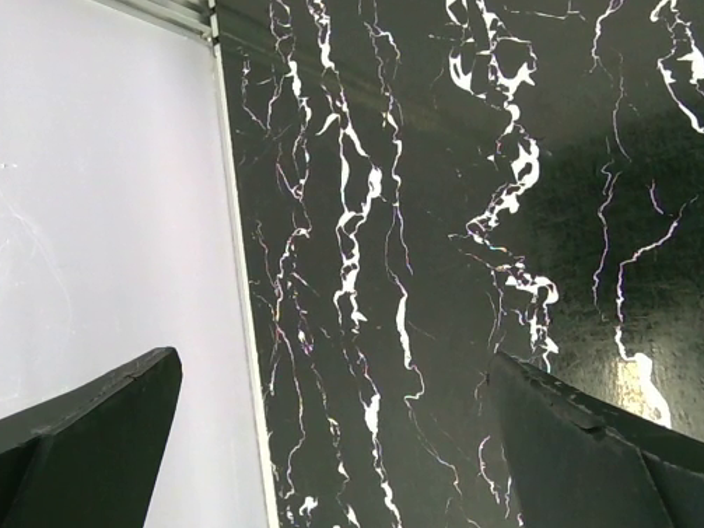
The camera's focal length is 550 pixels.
Pixel (426, 453) vs pixel (638, 286): how much deeper into the scene is the first in centimetres? 7.3 cm.
Pixel (296, 443) vs pixel (423, 203): how much deeper into the scene is the first in centimetres? 6.6 cm.
Pixel (290, 299) vs pixel (427, 273): how much deeper into the scene is the first in centimetres? 7.4 cm.
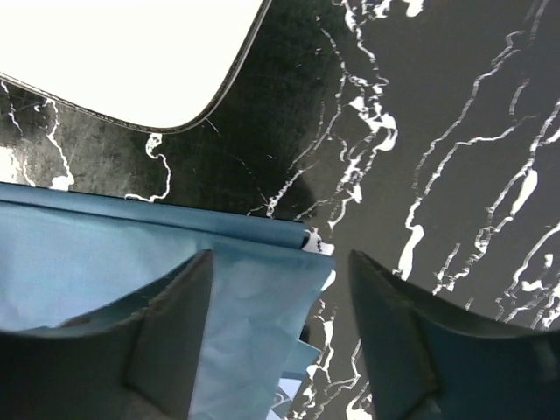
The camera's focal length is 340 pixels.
Pixel (298, 143) vs pixel (374, 399): how much deeper into the scene is the first in centimetres? 4.3 cm.
Pixel (198, 117) vs pixel (449, 381): how much deeper into the scene is the first in centimetres? 4.9 cm.
Pixel (493, 182) vs pixel (179, 276): how much deeper into the scene is the first in centimetres? 7.6 cm.
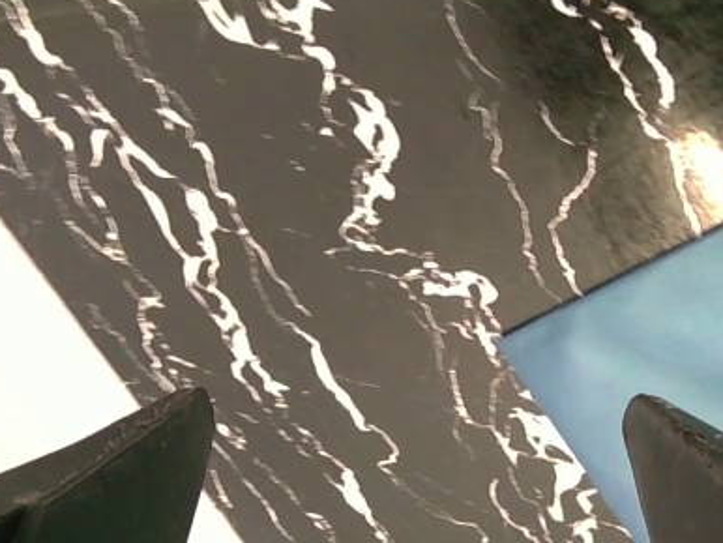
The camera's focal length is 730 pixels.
Pixel (163, 103) vs pixel (536, 264): how much deeper into the scene is the first in centimetres? 6.5 cm.
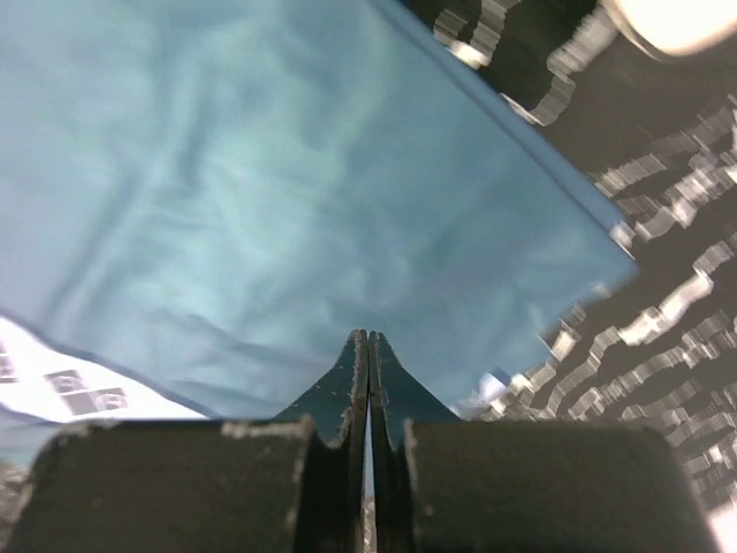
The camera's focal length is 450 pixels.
Pixel (606, 372) vs pixel (281, 176): how much deeper into the scene is the first in centimetres? 7.4 cm.
